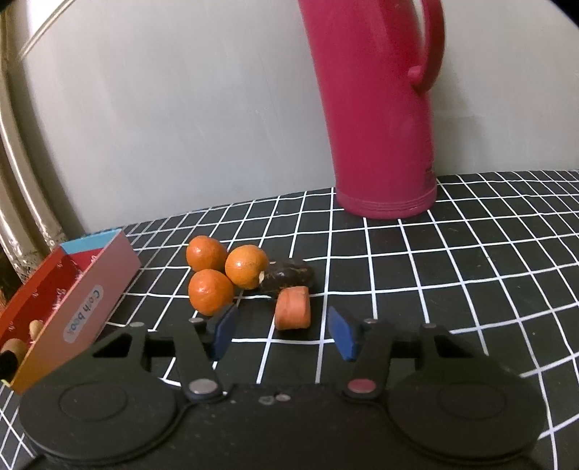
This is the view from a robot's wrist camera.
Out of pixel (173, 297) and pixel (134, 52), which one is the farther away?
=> That's pixel (134, 52).
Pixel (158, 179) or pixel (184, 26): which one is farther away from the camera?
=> Pixel (158, 179) is the more distant one.
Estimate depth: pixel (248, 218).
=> Looks like 36.2 cm.
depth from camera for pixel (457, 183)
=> Roughly 31.3 cm.
